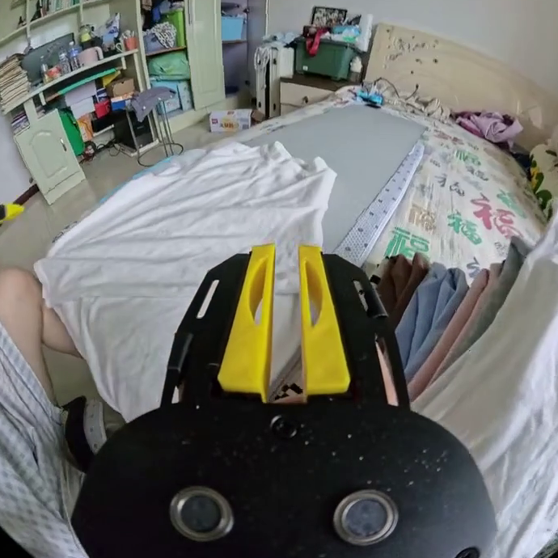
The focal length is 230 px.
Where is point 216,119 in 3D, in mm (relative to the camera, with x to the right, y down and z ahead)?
(-722, -1770, 2132)

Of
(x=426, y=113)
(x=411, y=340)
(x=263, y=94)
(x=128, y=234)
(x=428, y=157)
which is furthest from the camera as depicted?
(x=263, y=94)

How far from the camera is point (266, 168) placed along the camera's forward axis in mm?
651

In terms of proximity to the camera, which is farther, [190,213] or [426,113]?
[426,113]

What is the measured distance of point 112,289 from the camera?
40.9cm

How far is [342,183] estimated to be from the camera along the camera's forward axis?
0.648 m

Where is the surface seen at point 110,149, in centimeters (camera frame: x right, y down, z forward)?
(-216.5, -156.9, 214.1)

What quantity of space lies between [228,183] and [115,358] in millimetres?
521

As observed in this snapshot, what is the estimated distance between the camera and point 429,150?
90.6cm

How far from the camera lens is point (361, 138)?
0.877 m

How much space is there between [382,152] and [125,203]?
0.960 metres

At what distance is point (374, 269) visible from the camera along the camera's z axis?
0.481 meters

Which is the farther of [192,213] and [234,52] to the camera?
[234,52]

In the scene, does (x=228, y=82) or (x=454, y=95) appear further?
(x=228, y=82)

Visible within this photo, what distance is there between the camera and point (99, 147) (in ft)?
6.797

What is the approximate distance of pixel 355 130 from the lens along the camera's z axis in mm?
937

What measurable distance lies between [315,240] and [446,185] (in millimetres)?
664

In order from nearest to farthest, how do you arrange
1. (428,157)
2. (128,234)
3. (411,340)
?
(411,340)
(128,234)
(428,157)

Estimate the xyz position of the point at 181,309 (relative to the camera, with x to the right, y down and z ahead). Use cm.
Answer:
(-17.7, 5.7, 39.7)

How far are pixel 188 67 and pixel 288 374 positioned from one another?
314.6 centimetres

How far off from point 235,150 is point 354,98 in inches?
54.78

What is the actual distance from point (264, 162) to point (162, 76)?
2.488 metres

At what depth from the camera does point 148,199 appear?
562mm
